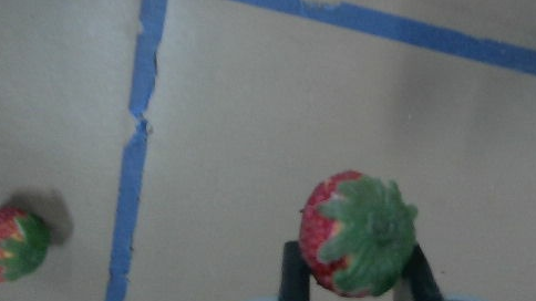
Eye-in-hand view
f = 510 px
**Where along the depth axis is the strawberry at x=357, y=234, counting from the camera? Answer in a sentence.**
From the lens, the strawberry at x=357, y=234 is about 0.139 meters away.

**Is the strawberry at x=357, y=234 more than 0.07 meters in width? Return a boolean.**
False

